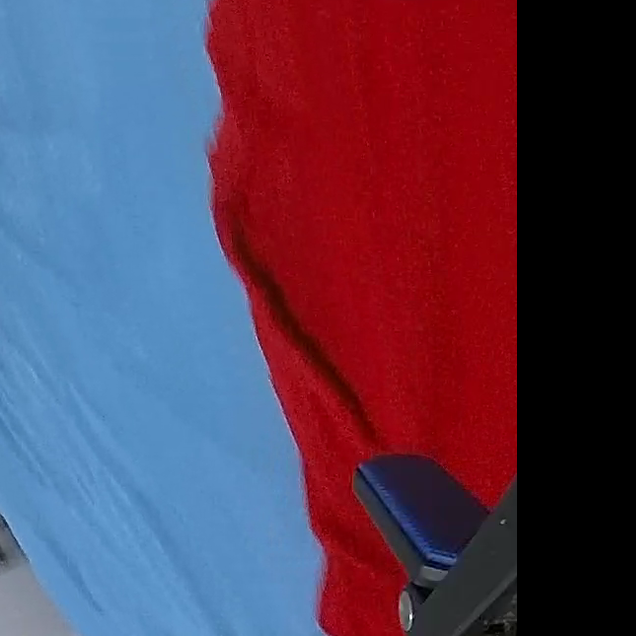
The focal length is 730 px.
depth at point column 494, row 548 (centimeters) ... 7.6
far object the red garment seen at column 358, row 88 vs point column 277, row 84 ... point column 277, row 84
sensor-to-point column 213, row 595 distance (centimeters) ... 49.5
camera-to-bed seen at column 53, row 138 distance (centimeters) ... 55.1
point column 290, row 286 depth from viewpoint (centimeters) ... 35.5
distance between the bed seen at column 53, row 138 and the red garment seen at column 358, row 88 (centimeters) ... 34.2
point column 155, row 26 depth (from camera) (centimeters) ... 39.9
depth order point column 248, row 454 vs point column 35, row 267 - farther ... point column 35, row 267
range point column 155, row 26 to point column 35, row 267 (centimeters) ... 30.7
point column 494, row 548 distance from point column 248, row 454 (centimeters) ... 35.1
